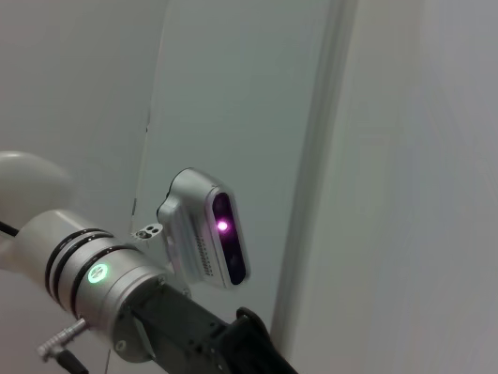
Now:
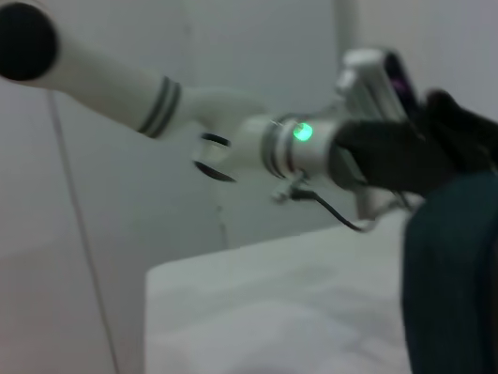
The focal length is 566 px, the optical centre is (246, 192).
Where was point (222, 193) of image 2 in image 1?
hidden
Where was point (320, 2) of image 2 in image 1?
[285, 159]
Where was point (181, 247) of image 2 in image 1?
[46, 366]
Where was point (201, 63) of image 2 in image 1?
[143, 175]
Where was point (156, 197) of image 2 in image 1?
[39, 300]
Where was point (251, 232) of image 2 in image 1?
out of view
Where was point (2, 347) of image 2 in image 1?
out of view
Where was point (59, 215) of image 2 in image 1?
out of view
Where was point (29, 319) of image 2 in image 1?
out of view
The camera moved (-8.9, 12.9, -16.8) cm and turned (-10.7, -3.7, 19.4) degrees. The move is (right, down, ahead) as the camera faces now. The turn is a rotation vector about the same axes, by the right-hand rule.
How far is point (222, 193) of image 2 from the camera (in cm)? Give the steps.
In image 1: hidden, so can't triangulate
Estimated depth ≈ 171.1 cm
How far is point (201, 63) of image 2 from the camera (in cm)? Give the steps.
In image 1: (143, 175)
Lens distortion: small
Without the rotation = (143, 175) rotated by (10.7, 3.7, -19.4) degrees = (161, 100)
Shift in x = 161 - 201 = -40 px
Pixels from centre = 161 - 246 = -85 px
Depth = (focal length × move right - pixels from centre × move ahead) / shift = (566 × (-8.9) - (-85) × (-16.8)) / (-40) = (-5037.4 - 1428) / (-40) = -6465.4 / (-40) = 161.6 cm
